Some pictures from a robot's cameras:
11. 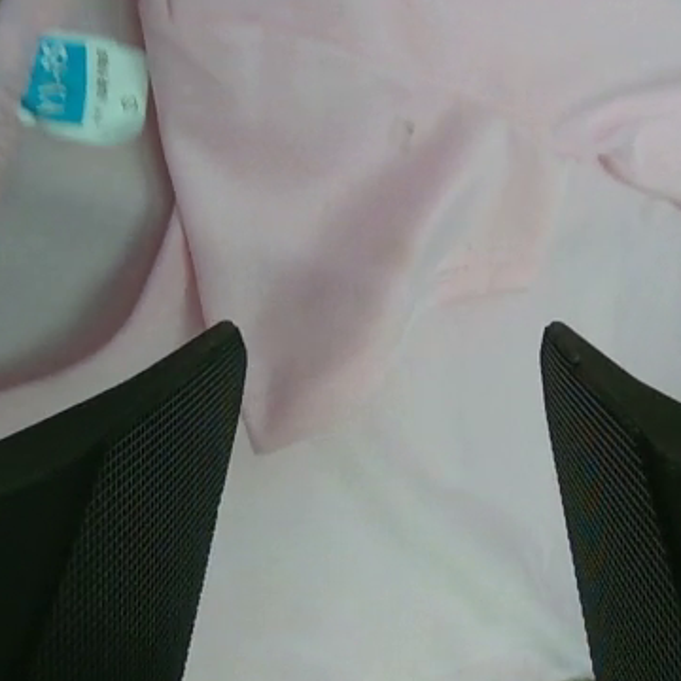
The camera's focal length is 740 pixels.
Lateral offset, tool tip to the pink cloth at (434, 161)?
right by 0.5 in
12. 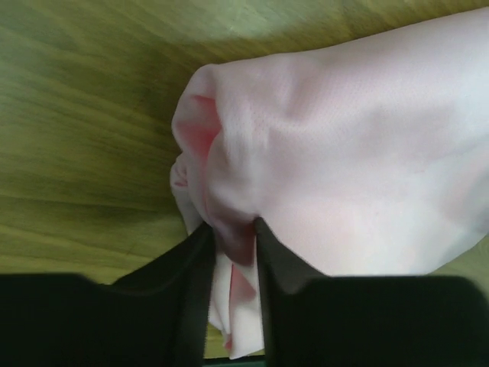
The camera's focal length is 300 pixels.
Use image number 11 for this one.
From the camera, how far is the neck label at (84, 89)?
7.2 in
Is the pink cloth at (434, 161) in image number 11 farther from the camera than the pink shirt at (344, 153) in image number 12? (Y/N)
Y
